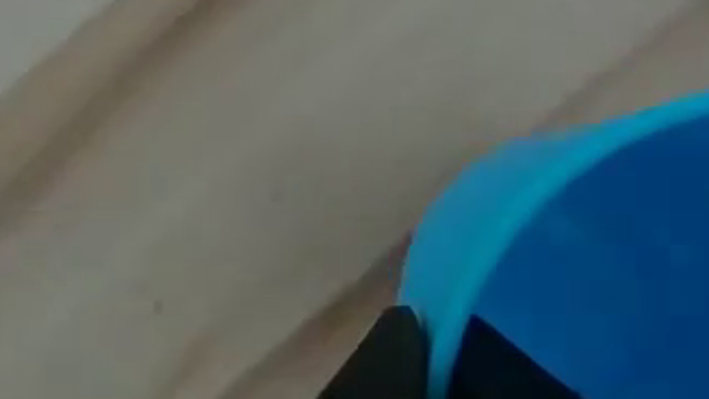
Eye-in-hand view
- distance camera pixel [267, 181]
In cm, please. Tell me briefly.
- 18.1 centimeters or so.
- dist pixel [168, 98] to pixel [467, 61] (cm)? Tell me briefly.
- Roughly 7.8 centimeters in a straight line.
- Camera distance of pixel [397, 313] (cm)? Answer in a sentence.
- The depth is 10.1 centimeters.
